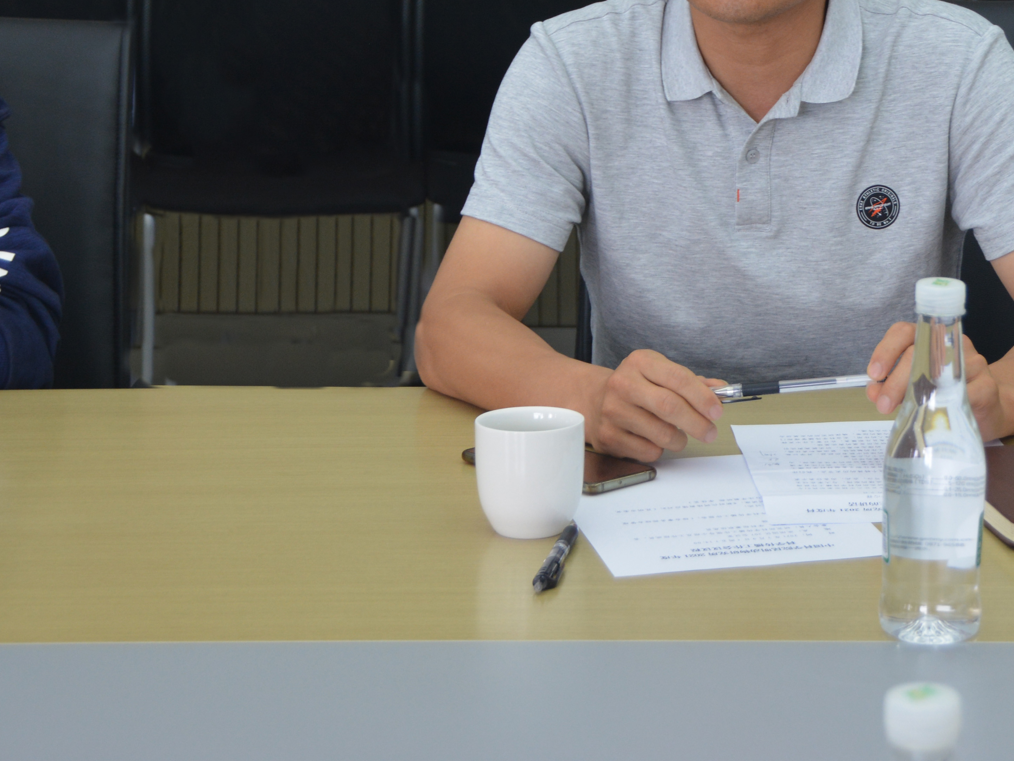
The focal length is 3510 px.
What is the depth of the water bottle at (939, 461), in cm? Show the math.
Endpoints: (941, 276), (929, 644)
Real size ~ 24.0 cm
Apparent size = sqrt((941 - 929)**2 + (644 - 276)**2) = 368 px
Depth = focal length * real size / apparent size = 3510 * 24.0 / 368 = 228.9 cm
